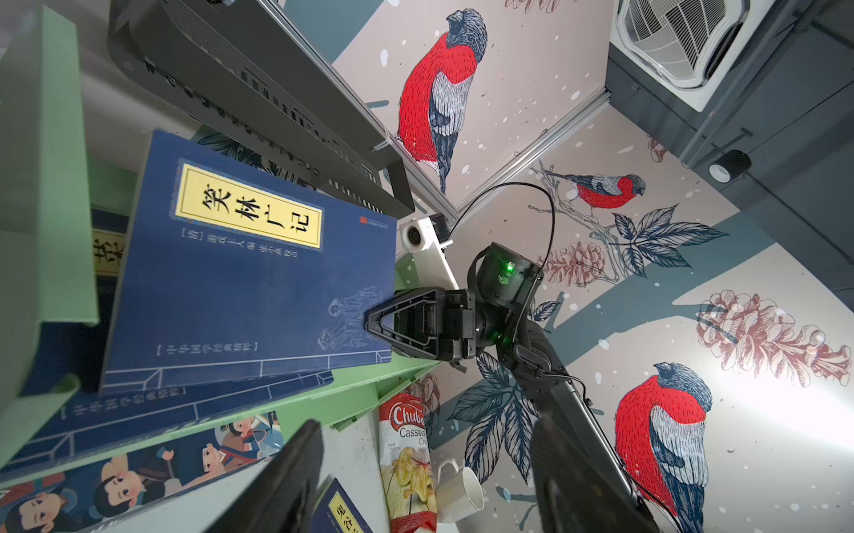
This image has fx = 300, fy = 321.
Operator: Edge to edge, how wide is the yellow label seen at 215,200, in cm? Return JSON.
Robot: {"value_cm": 2.9}
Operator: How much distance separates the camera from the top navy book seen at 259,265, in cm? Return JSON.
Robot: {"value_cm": 19.6}
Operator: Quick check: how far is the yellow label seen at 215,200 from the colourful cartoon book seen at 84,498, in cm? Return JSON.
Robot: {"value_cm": 21.8}
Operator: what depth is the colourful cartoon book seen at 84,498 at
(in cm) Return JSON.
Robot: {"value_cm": 20.7}
